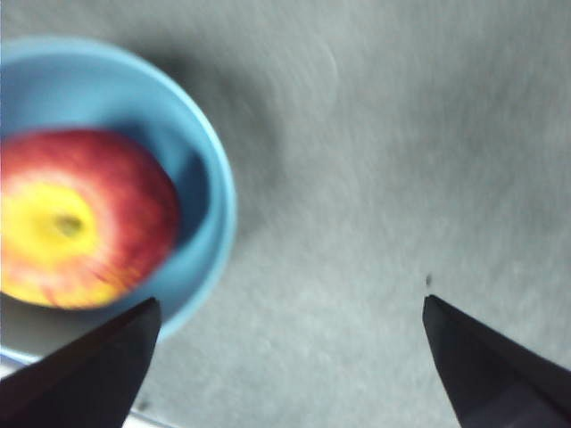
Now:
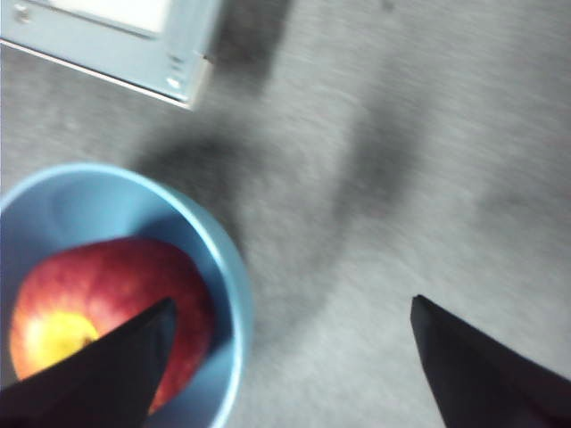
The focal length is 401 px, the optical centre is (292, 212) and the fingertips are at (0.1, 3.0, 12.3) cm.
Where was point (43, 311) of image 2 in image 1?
[24, 182]
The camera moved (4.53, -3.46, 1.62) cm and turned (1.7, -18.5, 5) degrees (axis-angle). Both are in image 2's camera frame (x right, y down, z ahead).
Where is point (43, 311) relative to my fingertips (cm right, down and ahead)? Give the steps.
Same point in image 1: (24, 182)
Lens distortion: small
Corrected for the turn = (24, 182) rotated by (-1.7, 18.5, -5) degrees = (182, 212)
Disparity in x = 182 - 43 = 139 px
Pixels from centre = 182 - 292 = -110 px
Depth = (focal length · move right - pixels from centre · move ahead) / disparity = (401 · 4.53 - (-110) · 1.62) / 139 = (1816.53 - (-178.2)) / 139 = 1994.73 / 139 = 14.4 cm
Right of the camera = (x - centre x) · depth / focal length = (43 - 292) · 14.4 / 401 = -8.9 cm
Down from the camera = (y - centre y) · depth / focal length = (311 - 212) · 14.4 / 401 = 3.6 cm
From the fingertips = (right, down, depth) - fingertips = (-8.9, 3.6, 14.4) - (0.1, 3.0, 12.3) = (-9.0, 0.6, 2.1) cm
Between the fingers? no
